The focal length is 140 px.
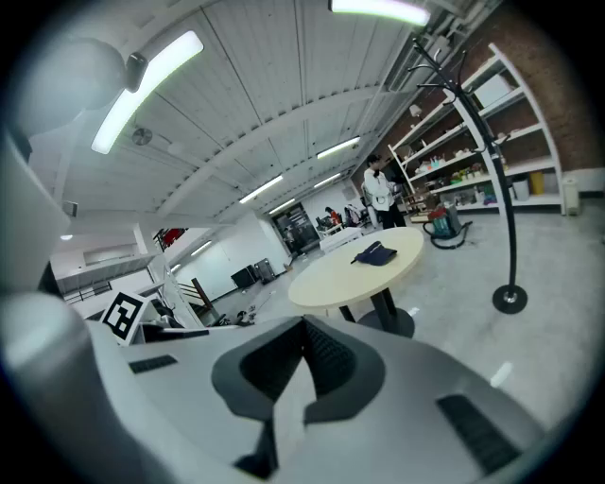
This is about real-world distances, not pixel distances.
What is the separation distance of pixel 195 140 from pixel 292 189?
14.009 ft

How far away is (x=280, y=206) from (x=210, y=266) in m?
3.690

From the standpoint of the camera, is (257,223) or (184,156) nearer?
(184,156)

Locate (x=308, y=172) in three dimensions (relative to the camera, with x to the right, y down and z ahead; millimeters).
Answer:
(171, -2588, 4710)

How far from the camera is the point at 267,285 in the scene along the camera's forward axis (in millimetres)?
5005

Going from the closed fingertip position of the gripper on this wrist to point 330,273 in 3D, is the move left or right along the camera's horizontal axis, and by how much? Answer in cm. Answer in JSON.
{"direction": "right", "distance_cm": 18.3}

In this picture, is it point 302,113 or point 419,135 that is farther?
point 419,135

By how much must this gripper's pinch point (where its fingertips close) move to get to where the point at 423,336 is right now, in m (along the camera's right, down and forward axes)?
(0.885, 0.607, 0.647)

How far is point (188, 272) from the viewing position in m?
4.980

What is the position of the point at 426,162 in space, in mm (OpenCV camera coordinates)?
(2785, -1899, 2362)

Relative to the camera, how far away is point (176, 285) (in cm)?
175.0

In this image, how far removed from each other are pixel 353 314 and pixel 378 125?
4997 mm

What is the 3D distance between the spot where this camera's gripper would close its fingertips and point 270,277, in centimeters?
555.4

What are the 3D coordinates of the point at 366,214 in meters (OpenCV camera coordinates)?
(2.618, -1.329, 5.632)

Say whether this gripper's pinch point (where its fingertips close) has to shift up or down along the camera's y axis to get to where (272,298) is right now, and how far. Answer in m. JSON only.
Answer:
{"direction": "down", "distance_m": 1.321}

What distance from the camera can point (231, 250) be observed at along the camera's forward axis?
202.34 inches

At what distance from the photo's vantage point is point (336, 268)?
95.5 centimetres

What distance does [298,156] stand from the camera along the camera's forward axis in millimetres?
3419

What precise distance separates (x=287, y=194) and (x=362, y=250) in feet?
16.678

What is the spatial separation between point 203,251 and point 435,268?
21.862 feet

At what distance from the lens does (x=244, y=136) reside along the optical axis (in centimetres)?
185.1

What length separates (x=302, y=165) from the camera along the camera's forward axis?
3.991 meters

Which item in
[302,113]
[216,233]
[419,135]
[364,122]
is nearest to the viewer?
[302,113]

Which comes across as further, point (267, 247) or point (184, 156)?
point (267, 247)

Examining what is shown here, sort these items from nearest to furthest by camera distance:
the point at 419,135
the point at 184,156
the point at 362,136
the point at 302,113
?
the point at 184,156 < the point at 302,113 < the point at 419,135 < the point at 362,136

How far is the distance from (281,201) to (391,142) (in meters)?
4.368

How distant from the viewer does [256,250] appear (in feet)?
17.057
